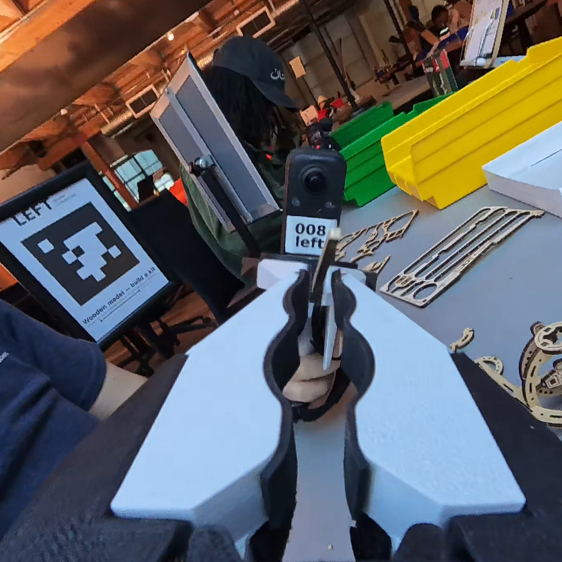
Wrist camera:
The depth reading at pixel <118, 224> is 912 mm.
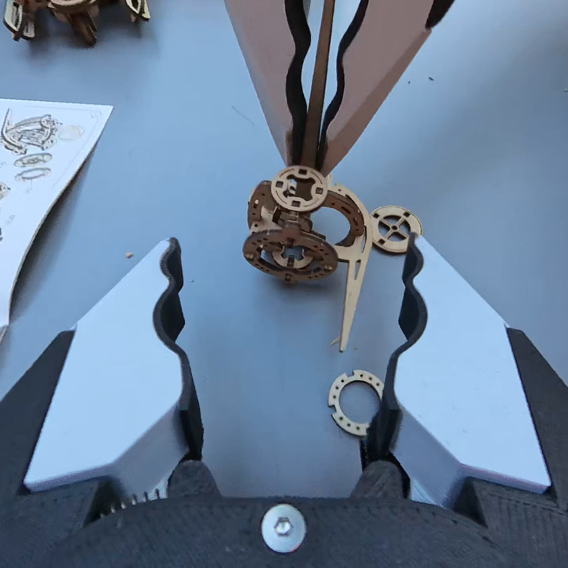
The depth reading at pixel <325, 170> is 148 mm.
